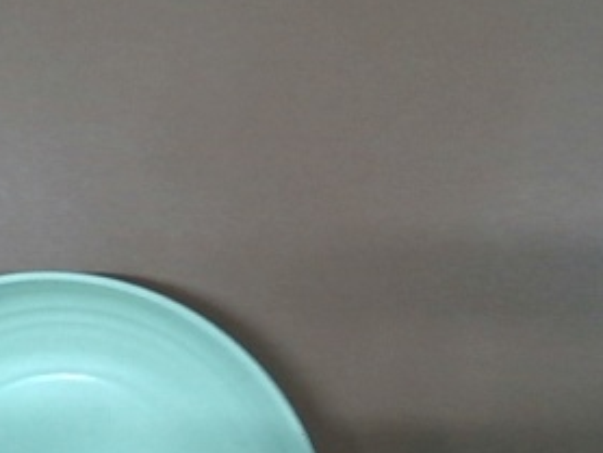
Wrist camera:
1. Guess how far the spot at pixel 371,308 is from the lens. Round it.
13 inches
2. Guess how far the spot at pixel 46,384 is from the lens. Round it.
12 inches
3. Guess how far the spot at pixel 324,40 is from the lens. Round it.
13 inches
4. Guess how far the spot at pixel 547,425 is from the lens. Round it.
13 inches
